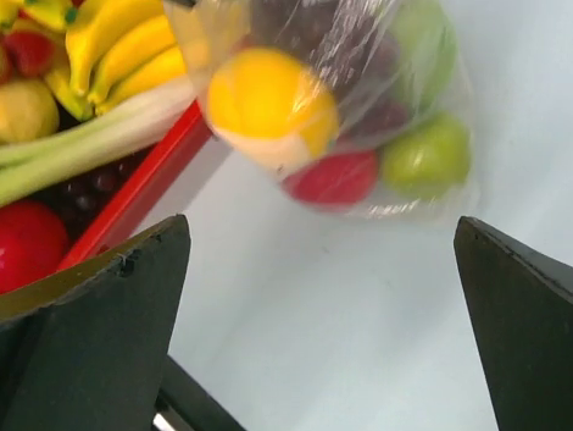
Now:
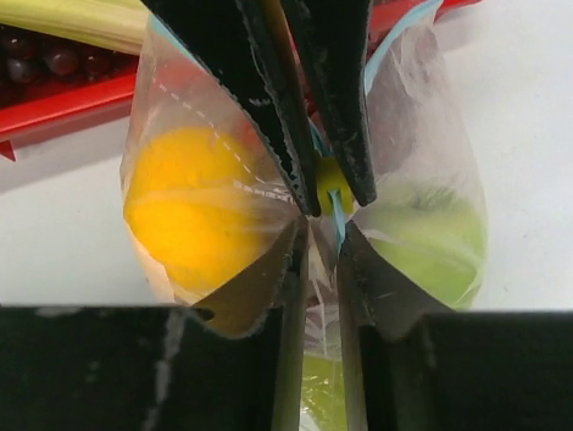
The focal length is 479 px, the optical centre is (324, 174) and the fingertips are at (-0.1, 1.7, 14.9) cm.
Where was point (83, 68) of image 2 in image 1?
[120, 175]
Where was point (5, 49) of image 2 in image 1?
[69, 195]
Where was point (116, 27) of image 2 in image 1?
[116, 140]
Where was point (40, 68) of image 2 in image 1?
[96, 193]
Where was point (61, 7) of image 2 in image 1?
[76, 152]
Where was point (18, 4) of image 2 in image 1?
[51, 167]
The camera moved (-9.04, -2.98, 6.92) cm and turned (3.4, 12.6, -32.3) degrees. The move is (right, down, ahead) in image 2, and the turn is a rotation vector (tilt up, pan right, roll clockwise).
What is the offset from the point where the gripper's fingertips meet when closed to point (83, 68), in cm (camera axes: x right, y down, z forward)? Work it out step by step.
Match in image 1: (120, 175)
Lens distortion: small
Corrected for the turn = (120, 175) rotated by (-3.4, -12.6, 32.3) degrees = (16, 50)
Parallax in x = 16 - 83 = -67 px
Pixels from centre = 16 - 324 = -308 px
Depth = (focal length * move right - pixels from centre * move ahead) / parallax = (479 * (-9.04) - (-308) * 6.92) / (-67) = (-4330.16 - (-2131.36)) / (-67) = -2198.8 / (-67) = 32.8 cm
Right of the camera: about -16.7 cm
Down from the camera: about -7.3 cm
Offset = (right, down, depth) - fingertips = (-16.7, -7.3, 32.8) - (-0.1, 1.7, 14.9) = (-16.6, -9.0, 17.9) cm
Is that point where the fingertips would close? no
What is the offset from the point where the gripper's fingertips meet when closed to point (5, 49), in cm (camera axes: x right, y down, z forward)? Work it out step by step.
Match in image 1: (69, 195)
Lens distortion: small
Corrected for the turn = (69, 195) rotated by (-3.4, -12.6, 32.3) degrees = (-53, 35)
Parallax in x = -53 - 5 = -58 px
Pixels from centre = -53 - 324 = -377 px
Depth = (focal length * move right - pixels from centre * move ahead) / parallax = (479 * (-9.04) - (-377) * 6.92) / (-58) = (-4330.16 - (-2608.84)) / (-58) = -1721.32 / (-58) = 29.7 cm
Right of the camera: about -20.1 cm
Down from the camera: about -7.8 cm
Offset = (right, down, depth) - fingertips = (-20.1, -7.8, 29.7) - (-0.1, 1.7, 14.9) = (-20.0, -9.5, 14.8) cm
Is that point where the fingertips would close? no
